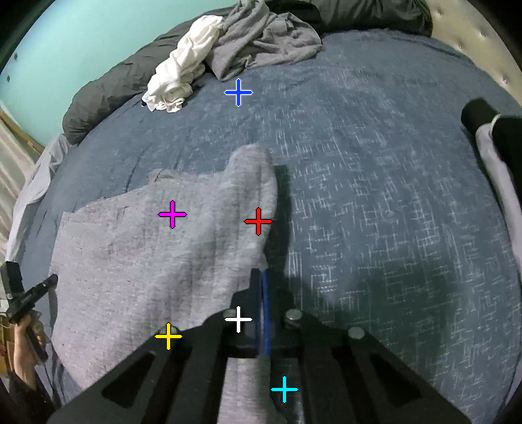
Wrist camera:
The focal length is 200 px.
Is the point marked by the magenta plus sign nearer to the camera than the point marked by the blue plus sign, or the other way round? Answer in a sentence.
Looking at the point marked by the blue plus sign and the point marked by the magenta plus sign, what sits nearer the lens is the point marked by the magenta plus sign.

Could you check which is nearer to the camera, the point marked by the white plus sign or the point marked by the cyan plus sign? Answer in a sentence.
Out of the point marked by the white plus sign and the point marked by the cyan plus sign, closest to the camera is the point marked by the white plus sign.

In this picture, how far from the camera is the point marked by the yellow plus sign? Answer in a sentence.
From the viewpoint of this photo, the point marked by the yellow plus sign is 5.9 centimeters away.

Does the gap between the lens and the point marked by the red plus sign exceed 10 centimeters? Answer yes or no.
Yes

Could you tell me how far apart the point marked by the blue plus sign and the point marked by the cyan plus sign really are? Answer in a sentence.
The vector from the point marked by the blue plus sign to the point marked by the cyan plus sign has a length of 38.8 centimeters.

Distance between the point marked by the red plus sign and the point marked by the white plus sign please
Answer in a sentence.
A string stretched from the point marked by the red plus sign to the point marked by the white plus sign would measure 7.3 centimeters.

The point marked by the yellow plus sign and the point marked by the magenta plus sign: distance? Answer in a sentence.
The point marked by the magenta plus sign lies at a distance from the point marked by the yellow plus sign of about 13.4 centimeters.

